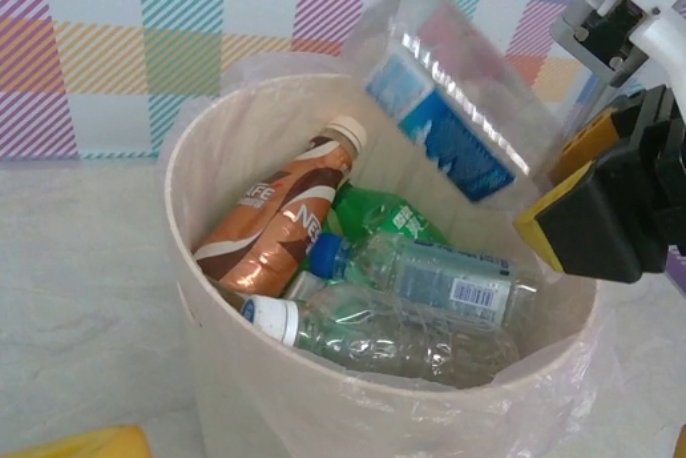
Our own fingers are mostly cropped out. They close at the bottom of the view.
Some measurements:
From the fingertips, the distance to the brown bottle @ (275, 208) comes to 269 mm.
